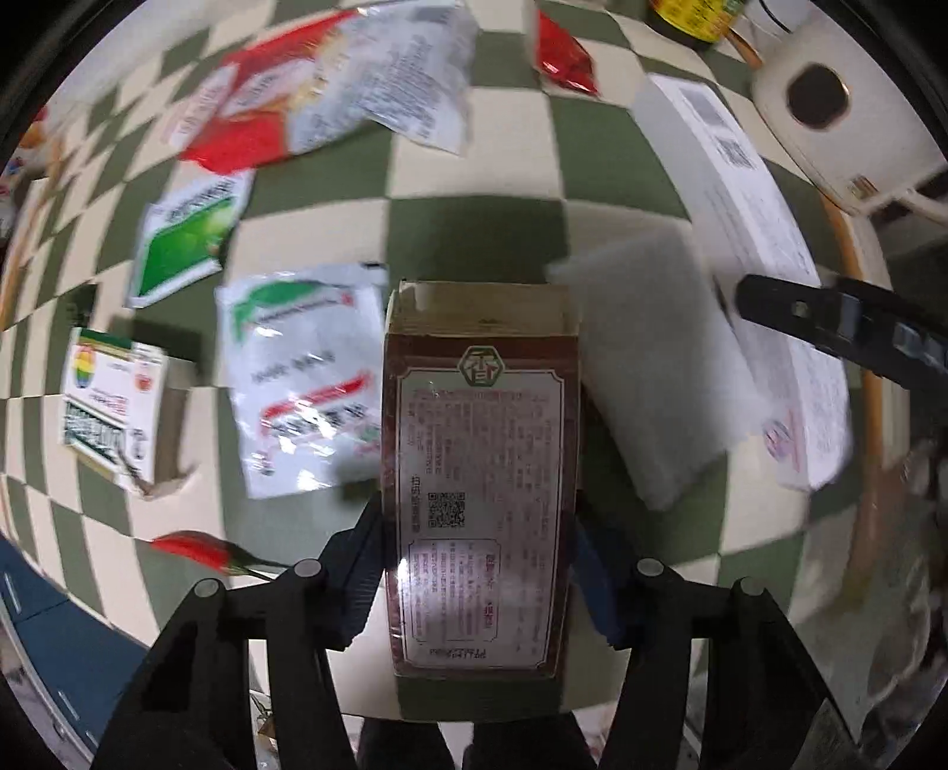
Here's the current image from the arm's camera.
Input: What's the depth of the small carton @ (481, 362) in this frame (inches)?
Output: ~4.2 in
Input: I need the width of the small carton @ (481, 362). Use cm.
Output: ~5.8 cm
